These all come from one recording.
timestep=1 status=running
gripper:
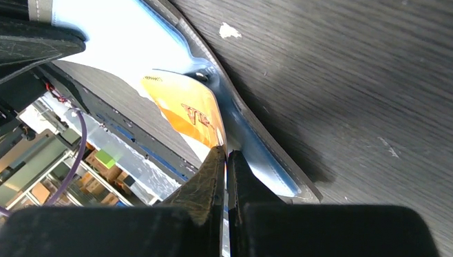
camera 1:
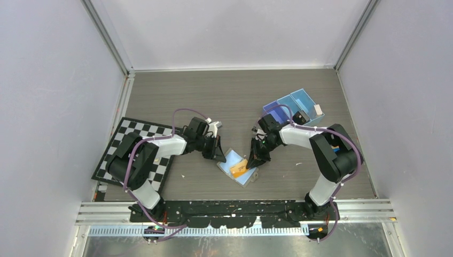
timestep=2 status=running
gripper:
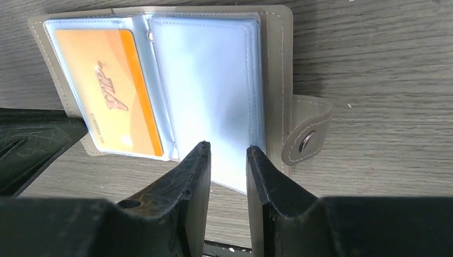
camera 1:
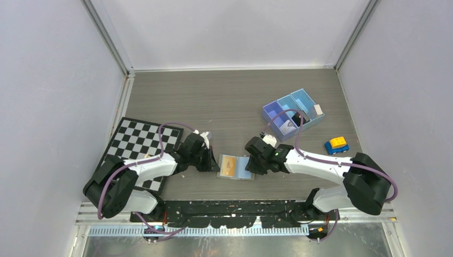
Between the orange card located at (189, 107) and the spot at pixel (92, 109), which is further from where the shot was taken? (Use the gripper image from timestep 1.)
The farther one is the spot at pixel (92, 109).
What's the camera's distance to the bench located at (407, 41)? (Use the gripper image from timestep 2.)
Close to 12.0 centimetres.
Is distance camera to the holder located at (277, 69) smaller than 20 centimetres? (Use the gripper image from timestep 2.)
Yes
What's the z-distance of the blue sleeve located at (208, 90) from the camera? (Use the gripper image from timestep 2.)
Its depth is about 14.9 centimetres.
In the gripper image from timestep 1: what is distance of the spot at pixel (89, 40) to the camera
That's 15.8 centimetres.
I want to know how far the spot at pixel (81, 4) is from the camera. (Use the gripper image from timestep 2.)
I'd estimate 17.3 centimetres.
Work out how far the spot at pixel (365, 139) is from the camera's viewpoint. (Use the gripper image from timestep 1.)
Its depth is about 9.9 centimetres.
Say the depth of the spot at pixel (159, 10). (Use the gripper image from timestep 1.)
It's 11.2 centimetres away.
